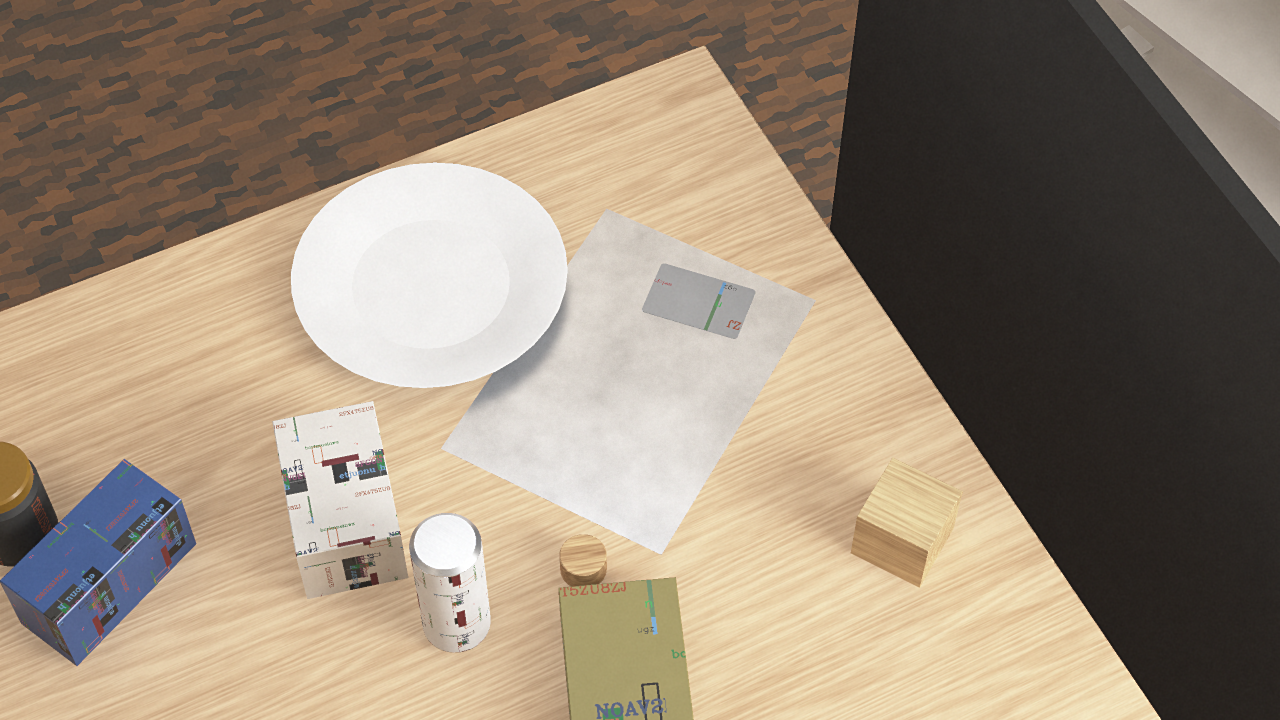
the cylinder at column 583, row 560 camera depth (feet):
5.7
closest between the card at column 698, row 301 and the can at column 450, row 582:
can
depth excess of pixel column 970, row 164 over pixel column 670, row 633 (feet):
1.2
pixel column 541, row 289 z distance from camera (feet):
6.2
